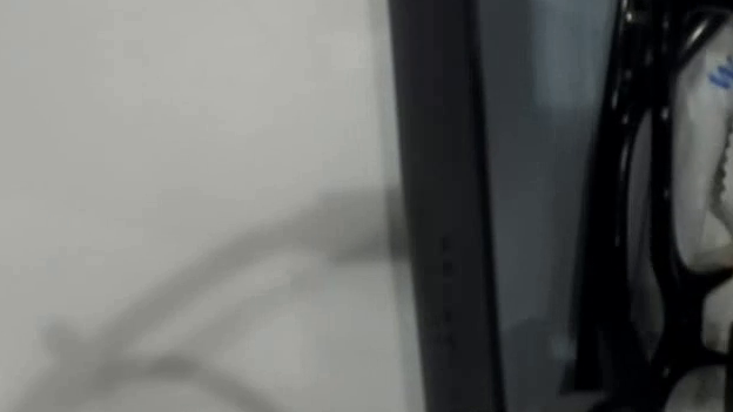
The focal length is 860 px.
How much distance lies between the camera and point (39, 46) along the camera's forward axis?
0.605ft

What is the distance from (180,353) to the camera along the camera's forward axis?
188mm

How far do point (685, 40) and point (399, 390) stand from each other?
0.303 ft

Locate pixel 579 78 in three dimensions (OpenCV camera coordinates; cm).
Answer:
(4.3, -2.6, 17.1)

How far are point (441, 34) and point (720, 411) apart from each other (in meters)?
0.096

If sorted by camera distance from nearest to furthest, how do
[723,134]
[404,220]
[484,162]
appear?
[484,162], [723,134], [404,220]

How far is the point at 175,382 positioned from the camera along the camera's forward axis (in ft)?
0.619

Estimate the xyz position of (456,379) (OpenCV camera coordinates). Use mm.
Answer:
(16, 30, 148)

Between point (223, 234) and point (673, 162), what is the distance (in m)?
0.092

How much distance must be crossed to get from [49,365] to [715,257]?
5.43 inches

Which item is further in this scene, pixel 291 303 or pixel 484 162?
pixel 291 303

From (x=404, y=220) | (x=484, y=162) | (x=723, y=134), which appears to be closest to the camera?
(x=484, y=162)

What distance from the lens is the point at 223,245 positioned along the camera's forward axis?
18.5 cm

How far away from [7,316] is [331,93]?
0.080 m

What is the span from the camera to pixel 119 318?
18.8cm

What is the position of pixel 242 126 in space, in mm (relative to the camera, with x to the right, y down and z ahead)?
(-24, -16, 182)

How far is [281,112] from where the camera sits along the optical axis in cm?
18.1

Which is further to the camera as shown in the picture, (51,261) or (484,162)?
(51,261)

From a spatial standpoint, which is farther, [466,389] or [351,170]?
[351,170]

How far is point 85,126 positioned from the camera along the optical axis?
0.607 feet

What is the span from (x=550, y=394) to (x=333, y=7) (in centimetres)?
9.1

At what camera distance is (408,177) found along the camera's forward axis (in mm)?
158

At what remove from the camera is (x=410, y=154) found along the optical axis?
0.504 ft
